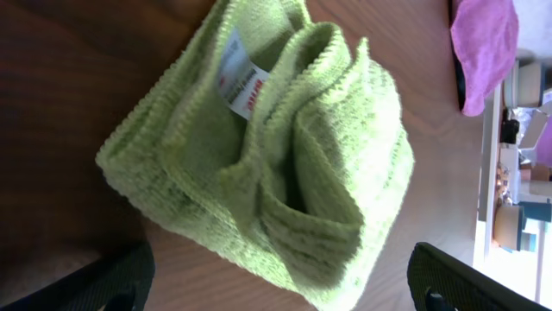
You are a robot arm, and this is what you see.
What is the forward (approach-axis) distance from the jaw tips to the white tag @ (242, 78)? 0.040 metres
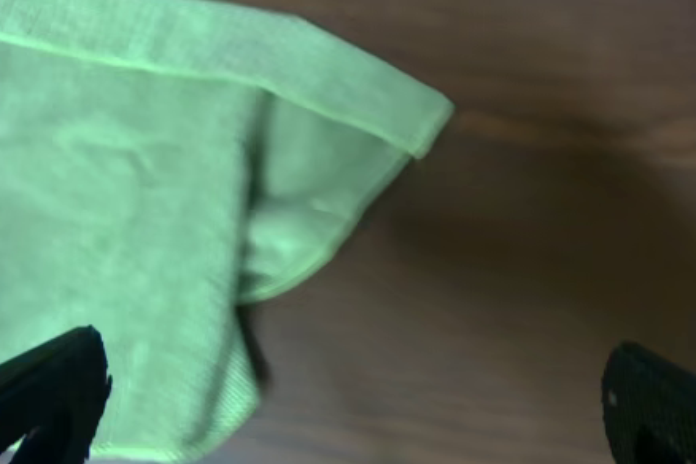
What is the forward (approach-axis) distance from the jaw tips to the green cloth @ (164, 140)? 0.197 metres
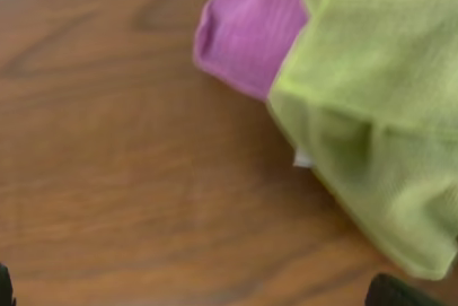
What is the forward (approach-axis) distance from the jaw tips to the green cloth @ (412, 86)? 0.121 metres
